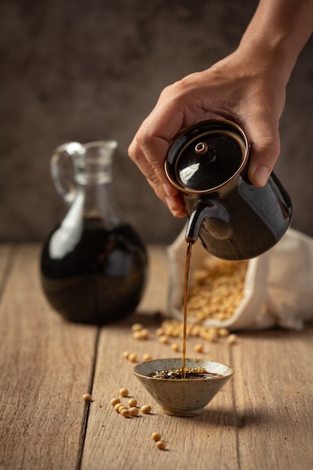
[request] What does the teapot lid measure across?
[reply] 6.9cm
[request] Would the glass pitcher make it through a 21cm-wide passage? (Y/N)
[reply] Y
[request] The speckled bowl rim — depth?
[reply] 91.0cm
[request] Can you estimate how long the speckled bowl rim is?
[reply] 8.5cm
